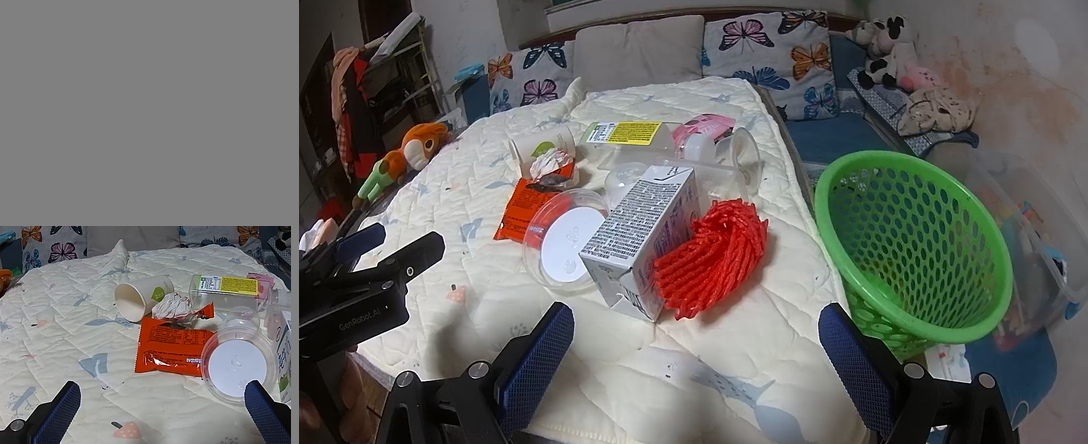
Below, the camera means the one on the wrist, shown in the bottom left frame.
Input: Please estimate how far the paper cup at pixel <143, 299> lies from the orange snack wrapper at pixel <171, 348>. Answer in cm. Tell me briefly.
Output: Just about 8.4 centimetres.
Input: I'm wondering whether the crumpled paper ball at pixel <173, 306> is less wide than 4 centimetres.
Output: No.
Input: please estimate depth for the paper cup at pixel <143, 299>
Answer in cm. Tell me briefly.
Output: Looks like 28.8 centimetres.
